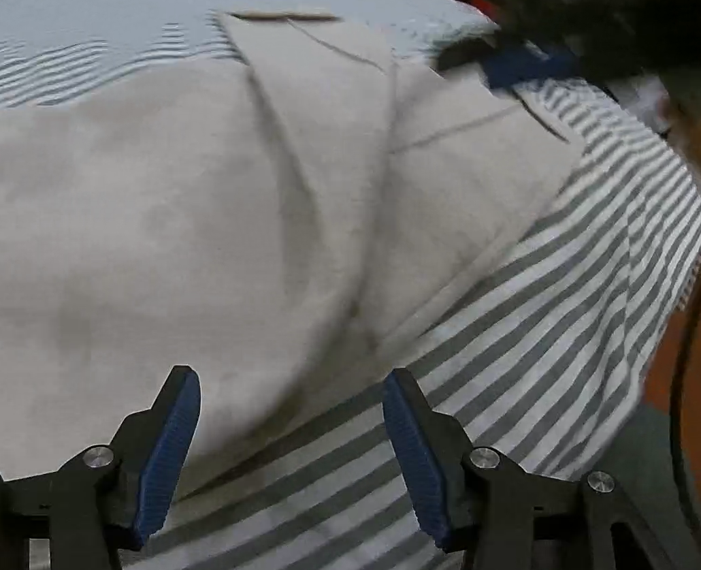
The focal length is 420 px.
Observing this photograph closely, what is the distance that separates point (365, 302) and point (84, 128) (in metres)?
0.191

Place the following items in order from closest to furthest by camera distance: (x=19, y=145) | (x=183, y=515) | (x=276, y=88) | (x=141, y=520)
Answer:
(x=141, y=520) < (x=183, y=515) < (x=19, y=145) < (x=276, y=88)

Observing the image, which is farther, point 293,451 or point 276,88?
point 276,88

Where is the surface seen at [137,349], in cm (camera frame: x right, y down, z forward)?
(-8.1, 2.6, 14.6)

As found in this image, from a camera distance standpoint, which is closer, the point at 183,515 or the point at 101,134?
the point at 183,515

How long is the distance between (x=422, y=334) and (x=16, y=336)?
17.5cm

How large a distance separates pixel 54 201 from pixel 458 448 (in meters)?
0.204

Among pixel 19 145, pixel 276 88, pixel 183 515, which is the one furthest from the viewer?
pixel 276 88

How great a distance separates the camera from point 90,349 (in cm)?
14.0

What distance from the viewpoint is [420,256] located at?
21.3 cm

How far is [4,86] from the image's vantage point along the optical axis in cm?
24.9

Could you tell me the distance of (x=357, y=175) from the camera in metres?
0.229

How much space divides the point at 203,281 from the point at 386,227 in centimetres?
9.8

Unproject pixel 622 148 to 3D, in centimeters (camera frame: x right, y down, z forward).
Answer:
(32.9, -15.2, 40.4)

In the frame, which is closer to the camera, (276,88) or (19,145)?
(19,145)

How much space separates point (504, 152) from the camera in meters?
0.298

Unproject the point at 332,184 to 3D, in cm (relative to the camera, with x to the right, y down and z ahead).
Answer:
(-0.9, -5.3, 22.0)

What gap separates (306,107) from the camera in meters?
0.259

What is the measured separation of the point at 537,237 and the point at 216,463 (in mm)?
225

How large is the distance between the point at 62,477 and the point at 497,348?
0.186m

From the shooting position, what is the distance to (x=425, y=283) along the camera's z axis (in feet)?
0.669

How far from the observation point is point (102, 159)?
0.193 meters

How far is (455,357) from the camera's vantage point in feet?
0.616
